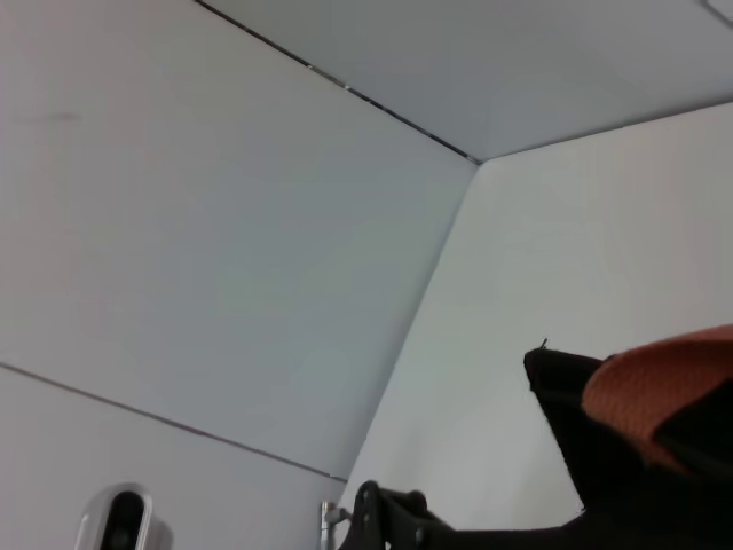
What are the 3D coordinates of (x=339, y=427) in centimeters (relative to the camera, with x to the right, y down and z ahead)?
(-4.0, 17.5, 80.2)

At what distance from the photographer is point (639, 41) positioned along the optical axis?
49.1 centimetres

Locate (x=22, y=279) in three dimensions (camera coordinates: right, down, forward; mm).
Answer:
(-335, 2, 666)

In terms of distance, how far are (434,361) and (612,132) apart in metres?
0.292

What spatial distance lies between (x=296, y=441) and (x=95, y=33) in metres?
0.469

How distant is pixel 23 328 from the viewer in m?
0.669

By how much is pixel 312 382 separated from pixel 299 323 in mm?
69

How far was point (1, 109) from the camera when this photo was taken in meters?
0.652

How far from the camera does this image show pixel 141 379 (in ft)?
2.334

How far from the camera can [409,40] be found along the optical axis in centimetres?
61.5

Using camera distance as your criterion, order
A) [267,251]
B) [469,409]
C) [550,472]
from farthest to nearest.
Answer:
[267,251] > [469,409] > [550,472]

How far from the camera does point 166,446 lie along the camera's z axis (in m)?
0.725

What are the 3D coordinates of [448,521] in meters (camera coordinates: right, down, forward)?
(0.065, 0.215, 0.610)

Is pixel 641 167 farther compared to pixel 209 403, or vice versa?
pixel 209 403

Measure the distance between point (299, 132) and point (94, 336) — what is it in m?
0.297

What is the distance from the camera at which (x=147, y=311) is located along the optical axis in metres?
0.709

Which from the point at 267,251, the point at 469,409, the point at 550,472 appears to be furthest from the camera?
the point at 267,251

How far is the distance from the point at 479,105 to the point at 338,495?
18.07 inches

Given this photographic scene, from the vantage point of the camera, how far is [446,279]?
803 millimetres

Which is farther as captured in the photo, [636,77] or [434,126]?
[434,126]

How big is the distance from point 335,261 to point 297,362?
0.121 meters

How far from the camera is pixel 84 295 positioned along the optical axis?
68.7 cm

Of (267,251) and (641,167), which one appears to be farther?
(267,251)
